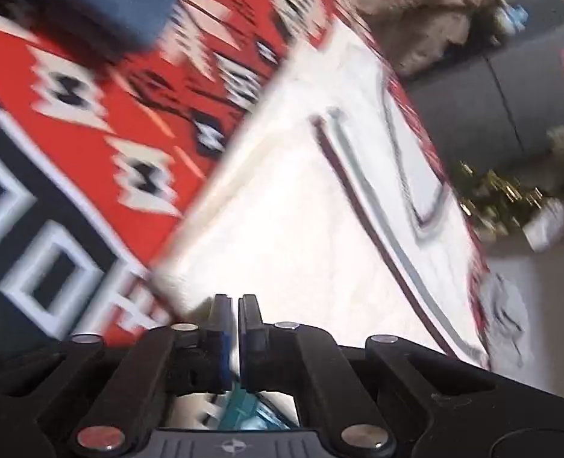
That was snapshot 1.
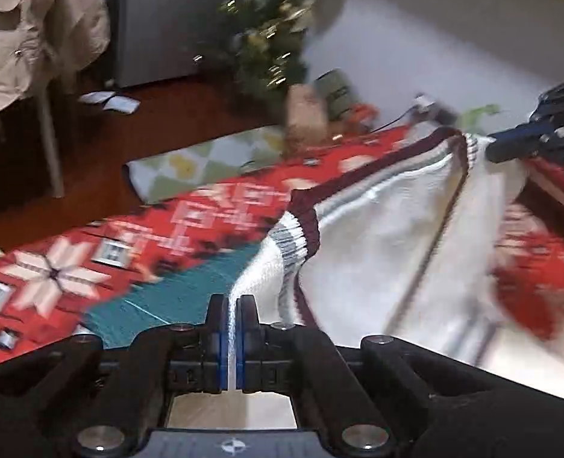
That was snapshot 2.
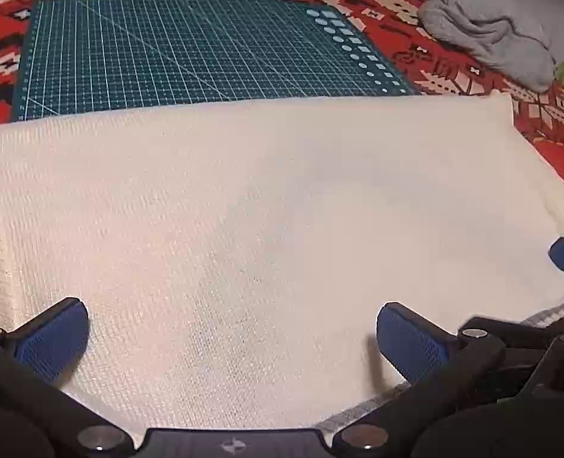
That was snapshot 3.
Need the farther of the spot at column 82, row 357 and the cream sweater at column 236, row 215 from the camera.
The cream sweater at column 236, row 215
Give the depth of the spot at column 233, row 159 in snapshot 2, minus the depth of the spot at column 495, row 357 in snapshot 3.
131.0 cm
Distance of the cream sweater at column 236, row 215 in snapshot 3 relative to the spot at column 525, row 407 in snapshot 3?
14.6 cm
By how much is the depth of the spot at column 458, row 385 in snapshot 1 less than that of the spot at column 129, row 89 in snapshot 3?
17.6 cm
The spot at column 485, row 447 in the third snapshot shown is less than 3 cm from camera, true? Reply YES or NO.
NO
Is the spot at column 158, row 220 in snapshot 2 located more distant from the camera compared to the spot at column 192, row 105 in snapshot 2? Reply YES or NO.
NO
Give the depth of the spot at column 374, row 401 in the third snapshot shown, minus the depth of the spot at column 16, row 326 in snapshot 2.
-16.2 cm
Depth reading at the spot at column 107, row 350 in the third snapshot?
14.2 cm
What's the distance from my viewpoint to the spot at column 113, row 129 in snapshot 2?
138.8 cm
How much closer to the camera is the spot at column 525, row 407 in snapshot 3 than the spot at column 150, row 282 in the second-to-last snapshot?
33.0 cm
